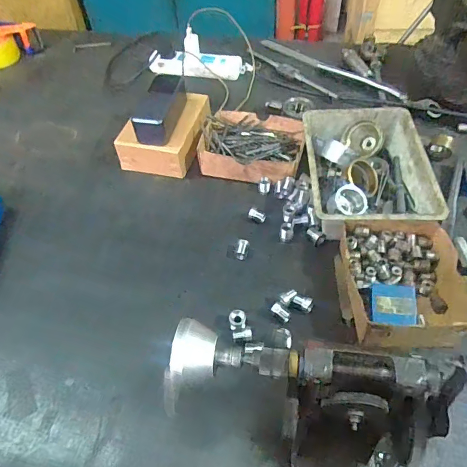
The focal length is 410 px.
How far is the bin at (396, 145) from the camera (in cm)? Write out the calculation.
Edges: (312, 201), (437, 179)
Physical size ≈ 19.6 cm
Size in pixels = √((437 − 312)² + (201 − 179)²) = 127 px
Depth = focal length × physical size / size in pixels = 410 × 19.6 / 127 = 63.3 cm
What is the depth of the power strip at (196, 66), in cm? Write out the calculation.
Edges: (151, 62), (243, 69)
Physical size ≈ 20.5 cm
Size in pixels = √((243 − 151)² + (69 − 62)²) = 92 px
Depth = focal length × physical size / size in pixels = 410 × 20.5 / 92 = 91.4 cm
